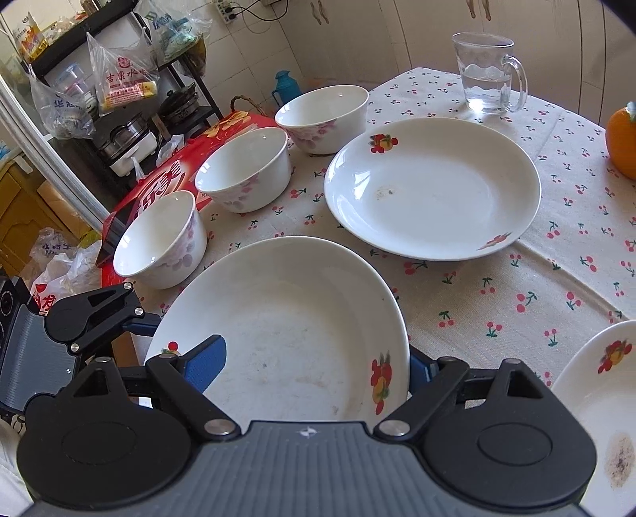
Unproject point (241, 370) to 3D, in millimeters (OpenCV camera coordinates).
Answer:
(-40, 58, 166)

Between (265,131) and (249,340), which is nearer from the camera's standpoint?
(249,340)

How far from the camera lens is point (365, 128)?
30.4 cm

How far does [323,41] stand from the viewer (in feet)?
4.087

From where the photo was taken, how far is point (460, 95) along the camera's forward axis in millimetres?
324

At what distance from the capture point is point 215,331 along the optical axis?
7.25 inches

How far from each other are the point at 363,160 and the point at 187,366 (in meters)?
0.242

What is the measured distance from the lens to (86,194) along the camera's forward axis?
0.688 m

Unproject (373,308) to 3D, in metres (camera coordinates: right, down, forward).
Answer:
(0.030, 0.016, 0.134)

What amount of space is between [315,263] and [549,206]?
8.39 inches

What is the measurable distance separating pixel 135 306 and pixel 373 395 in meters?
0.191

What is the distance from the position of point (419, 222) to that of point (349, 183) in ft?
0.234

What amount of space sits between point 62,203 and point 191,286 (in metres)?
1.274

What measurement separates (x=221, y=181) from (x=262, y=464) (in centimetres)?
31.6

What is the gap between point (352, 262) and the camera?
146 millimetres

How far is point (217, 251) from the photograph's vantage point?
0.960 feet

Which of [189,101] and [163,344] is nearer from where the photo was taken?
[163,344]

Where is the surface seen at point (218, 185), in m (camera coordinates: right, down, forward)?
(-0.101, -0.098, 0.310)

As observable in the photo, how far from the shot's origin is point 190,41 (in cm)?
81.4

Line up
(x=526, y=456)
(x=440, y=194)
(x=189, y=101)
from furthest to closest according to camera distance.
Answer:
(x=189, y=101)
(x=440, y=194)
(x=526, y=456)

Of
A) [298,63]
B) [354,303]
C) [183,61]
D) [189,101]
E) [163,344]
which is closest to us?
[354,303]

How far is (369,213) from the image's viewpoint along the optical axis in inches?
9.56

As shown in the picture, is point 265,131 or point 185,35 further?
point 185,35
